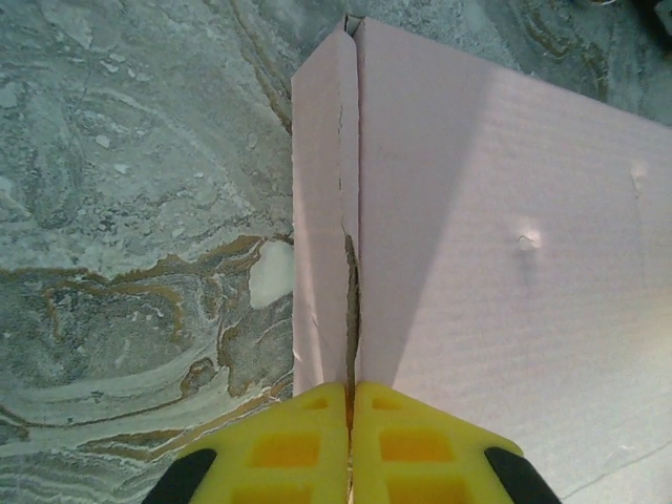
What's the camera's distance to the point at (554, 240), in inches?

5.1 inches

Report the depth value at the point at (344, 355). Give it in inches.

3.6 inches

distance from the point at (369, 366) to the point at (344, 355), in inches?

0.3 inches

which is deeper the point at (301, 133) or the point at (27, 172)

the point at (301, 133)

Work out how far the point at (292, 58) is from the camera's viewpoint. Give it in inches.

4.6 inches

What's the z-distance of the point at (110, 185) from the camera, in inches?

3.7 inches

